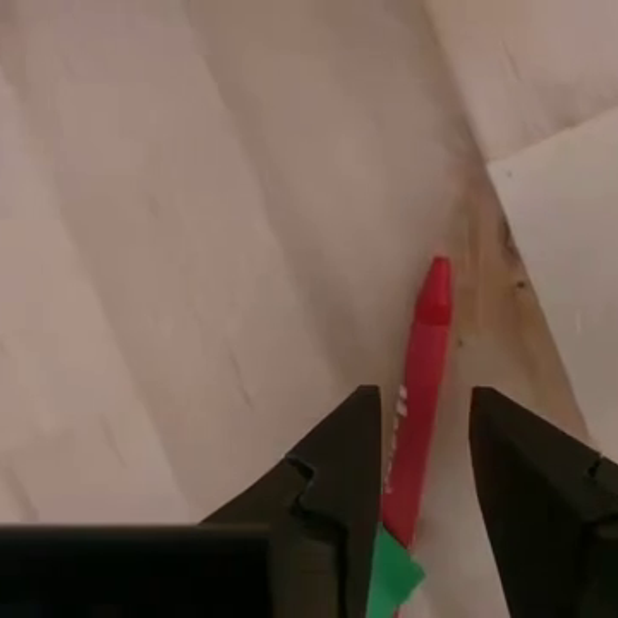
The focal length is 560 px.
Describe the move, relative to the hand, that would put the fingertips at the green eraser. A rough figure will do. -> left 1 centimetre / down 4 centimetres / back 0 centimetres
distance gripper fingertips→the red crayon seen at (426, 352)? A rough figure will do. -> 1 centimetre
